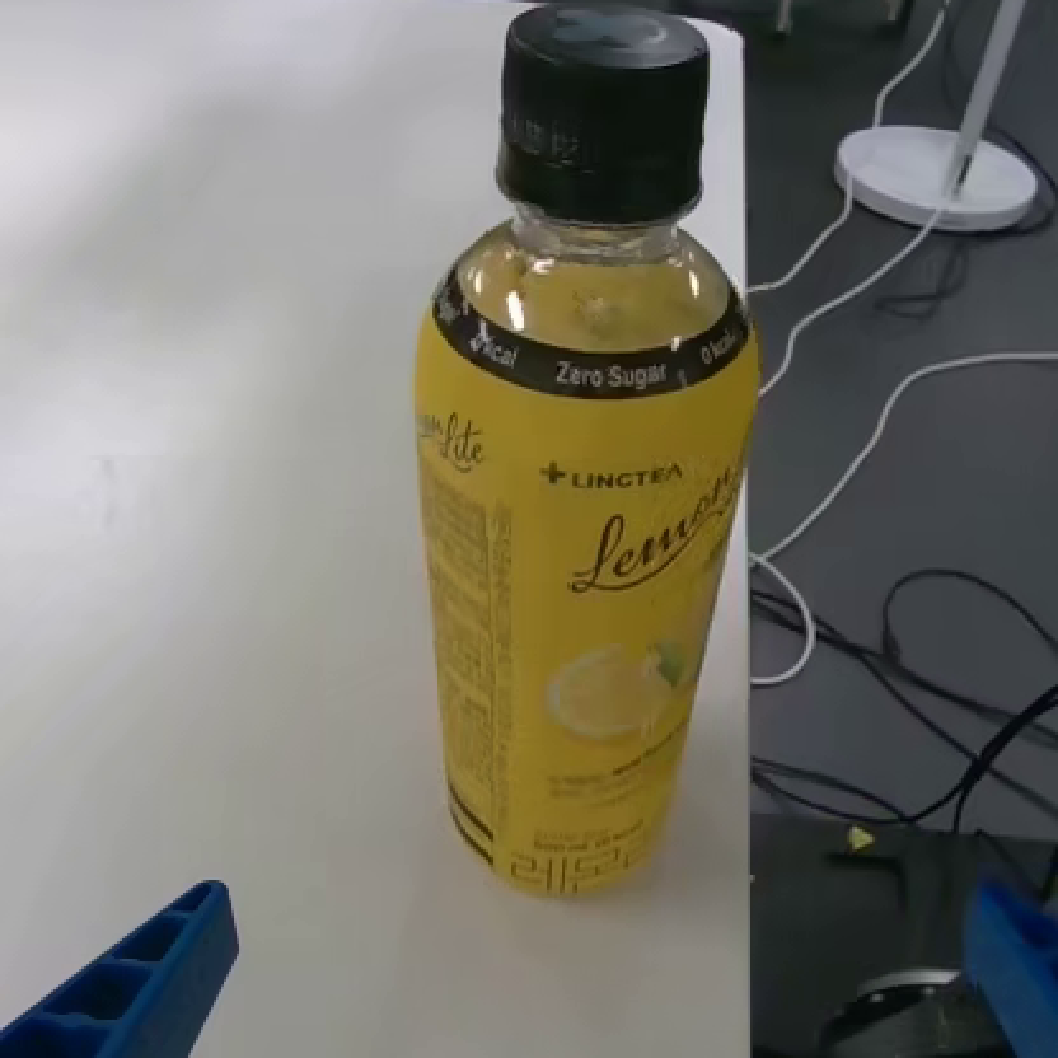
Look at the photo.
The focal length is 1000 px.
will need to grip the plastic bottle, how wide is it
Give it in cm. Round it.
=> approximately 6 cm
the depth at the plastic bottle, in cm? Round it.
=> approximately 17 cm
